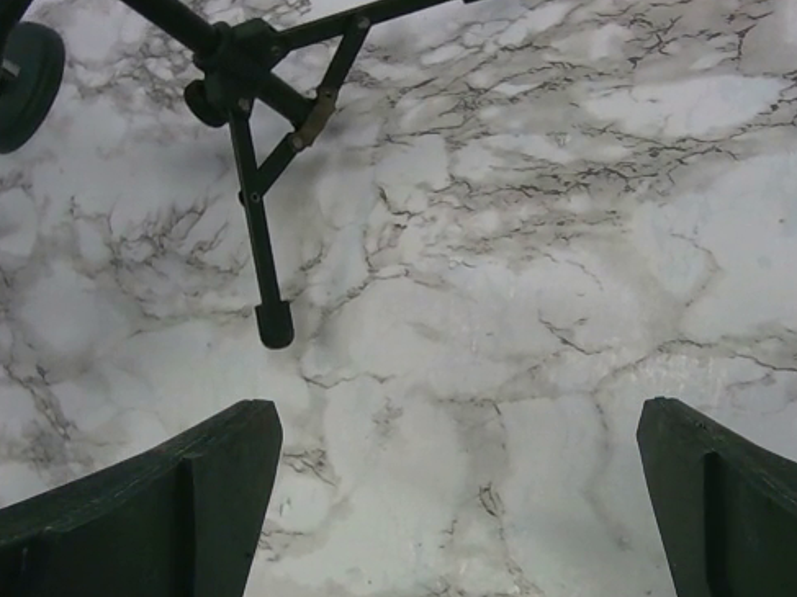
Query: For someone facing the lens head-on, which arm, right or left, would have to reach across their body to touch the marble @ column 594, row 190?
Result: Right
Query: If the arm slides the tripod @ column 238, row 58 to the left in the image, does that move it toward or away from the marble @ column 594, row 190?
Result: Away from
Query: If the robot collected items in top-down order as shown in the photo, which of the marble @ column 594, row 190 or the tripod @ column 238, row 58 would be collected later?
Result: The marble
Query: Is the tripod @ column 238, row 58 closer to the right or left edge of the photo?
Result: Left
